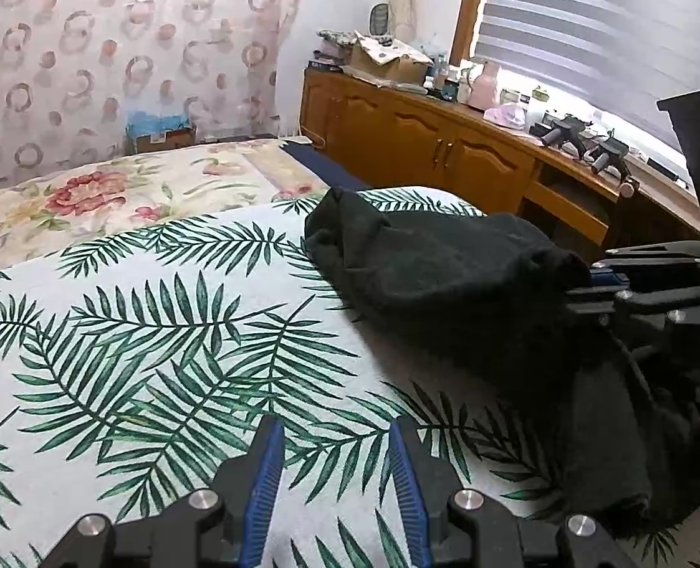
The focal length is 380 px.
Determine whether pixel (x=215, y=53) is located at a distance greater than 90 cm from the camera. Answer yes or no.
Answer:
Yes.
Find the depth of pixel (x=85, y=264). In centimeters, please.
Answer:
25.2 cm.
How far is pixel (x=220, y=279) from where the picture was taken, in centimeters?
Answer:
25.9 cm.
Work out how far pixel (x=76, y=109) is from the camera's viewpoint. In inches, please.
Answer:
54.0 in.
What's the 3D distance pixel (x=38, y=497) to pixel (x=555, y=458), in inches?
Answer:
10.6 in.
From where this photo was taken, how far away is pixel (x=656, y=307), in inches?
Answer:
4.3 in.
